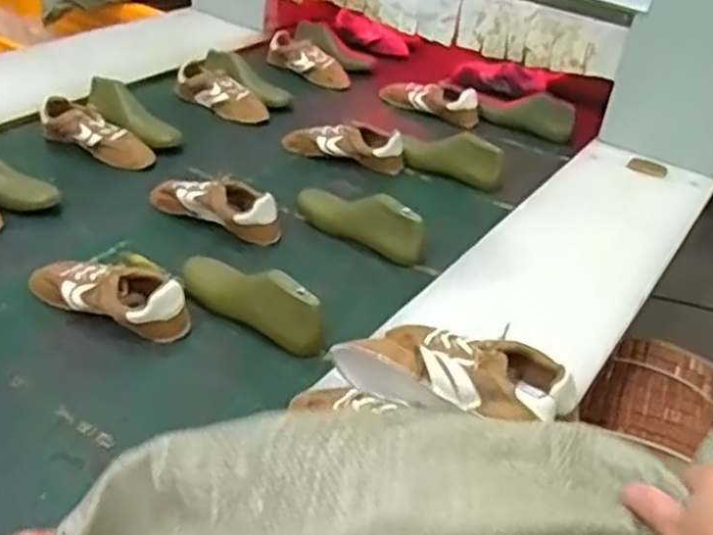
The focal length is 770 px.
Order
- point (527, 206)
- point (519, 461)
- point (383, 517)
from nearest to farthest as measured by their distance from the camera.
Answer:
point (383, 517)
point (519, 461)
point (527, 206)

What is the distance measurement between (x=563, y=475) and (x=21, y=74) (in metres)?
1.48

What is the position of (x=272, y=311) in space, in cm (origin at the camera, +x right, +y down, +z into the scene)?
(-10.4, 5.4, 95.3)

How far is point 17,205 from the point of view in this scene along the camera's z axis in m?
1.16

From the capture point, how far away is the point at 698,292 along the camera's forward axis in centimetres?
254.3

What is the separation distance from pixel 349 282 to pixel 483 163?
0.40 m

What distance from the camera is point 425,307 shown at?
3.301 feet

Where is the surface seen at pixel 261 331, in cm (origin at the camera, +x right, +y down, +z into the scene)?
(-11.9, 8.0, 95.7)

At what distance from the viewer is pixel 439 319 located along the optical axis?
0.99 meters

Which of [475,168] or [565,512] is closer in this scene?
[565,512]

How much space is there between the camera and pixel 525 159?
1.52 m

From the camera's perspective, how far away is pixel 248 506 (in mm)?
419

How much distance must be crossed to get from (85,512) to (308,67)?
4.647 feet

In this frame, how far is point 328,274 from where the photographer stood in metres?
1.15

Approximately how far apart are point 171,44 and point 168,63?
5.3cm

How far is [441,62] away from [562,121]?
417 millimetres

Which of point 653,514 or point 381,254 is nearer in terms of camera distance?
point 653,514

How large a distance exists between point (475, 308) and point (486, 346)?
0.15 m

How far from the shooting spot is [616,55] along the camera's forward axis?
146.6 cm

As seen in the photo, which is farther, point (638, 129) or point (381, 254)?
point (638, 129)

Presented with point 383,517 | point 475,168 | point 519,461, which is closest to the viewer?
point 383,517

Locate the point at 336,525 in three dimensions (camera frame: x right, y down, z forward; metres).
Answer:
(-0.010, 0.128, 0.382)

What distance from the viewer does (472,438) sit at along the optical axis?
421 millimetres
